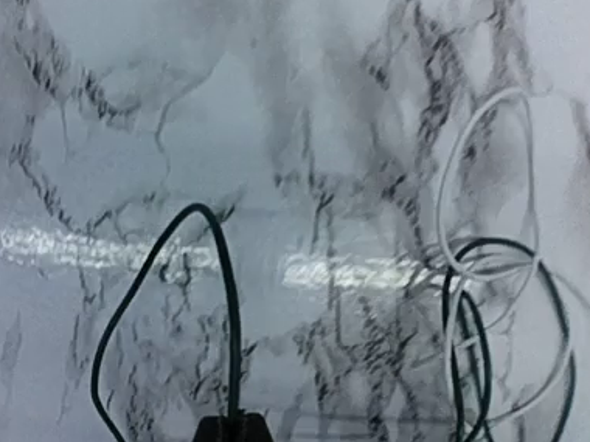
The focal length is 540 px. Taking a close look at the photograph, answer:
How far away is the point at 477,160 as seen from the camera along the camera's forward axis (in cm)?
15.7

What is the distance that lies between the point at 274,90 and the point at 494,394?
116 mm

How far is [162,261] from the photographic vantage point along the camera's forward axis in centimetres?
14.8

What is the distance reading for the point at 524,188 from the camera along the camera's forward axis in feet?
0.520

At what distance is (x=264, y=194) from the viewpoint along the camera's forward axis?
152mm

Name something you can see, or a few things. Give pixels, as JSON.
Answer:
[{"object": "dark cable", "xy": [235, 331]}, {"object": "white wire", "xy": [486, 172]}]

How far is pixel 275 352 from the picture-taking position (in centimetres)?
15.0

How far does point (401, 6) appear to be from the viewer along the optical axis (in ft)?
0.516

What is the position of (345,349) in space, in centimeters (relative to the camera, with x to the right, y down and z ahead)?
(1.5, 3.7, 15.2)

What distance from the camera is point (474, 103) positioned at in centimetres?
15.8

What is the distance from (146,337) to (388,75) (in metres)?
0.105

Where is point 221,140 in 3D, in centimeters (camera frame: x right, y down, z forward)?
(-2.1, -2.3, 15.1)

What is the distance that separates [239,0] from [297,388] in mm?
117

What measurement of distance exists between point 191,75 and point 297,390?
0.097m

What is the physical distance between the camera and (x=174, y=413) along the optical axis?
0.483 ft
